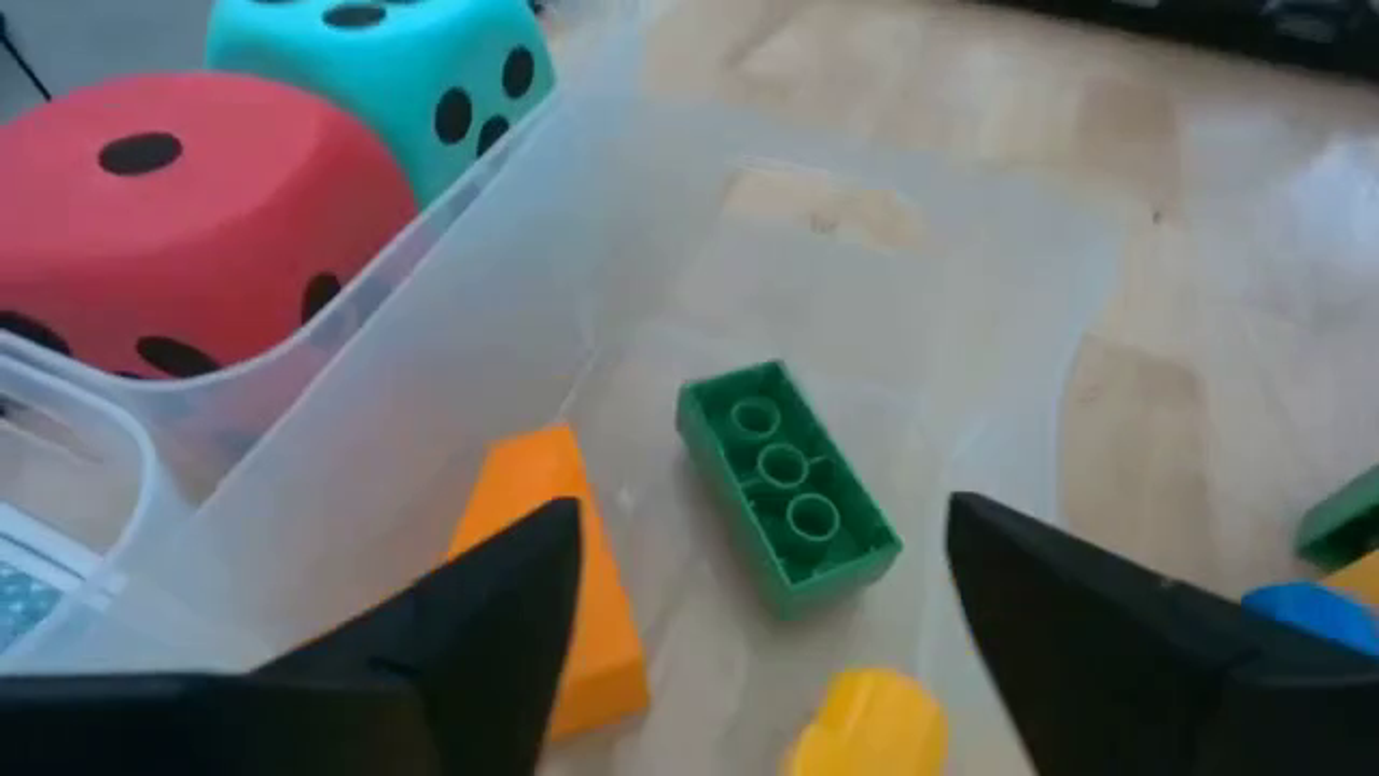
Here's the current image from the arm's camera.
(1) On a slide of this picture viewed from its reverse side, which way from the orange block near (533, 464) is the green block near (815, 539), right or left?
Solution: left
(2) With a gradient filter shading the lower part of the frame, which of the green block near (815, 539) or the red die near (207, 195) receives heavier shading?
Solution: the green block
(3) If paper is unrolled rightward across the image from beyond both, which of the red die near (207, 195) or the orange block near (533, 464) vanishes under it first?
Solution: the red die
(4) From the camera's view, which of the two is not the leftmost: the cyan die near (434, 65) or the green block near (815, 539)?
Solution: the green block
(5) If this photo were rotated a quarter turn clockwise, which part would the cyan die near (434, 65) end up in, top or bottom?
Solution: top
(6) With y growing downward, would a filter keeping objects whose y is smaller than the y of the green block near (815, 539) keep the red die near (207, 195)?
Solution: yes
